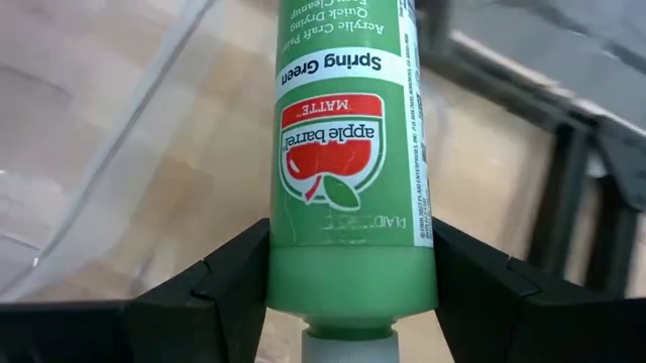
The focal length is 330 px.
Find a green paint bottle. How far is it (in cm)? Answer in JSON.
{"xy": [353, 260], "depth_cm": 8.0}
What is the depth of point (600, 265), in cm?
23.9
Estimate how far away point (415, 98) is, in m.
0.097
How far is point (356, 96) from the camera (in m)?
0.089
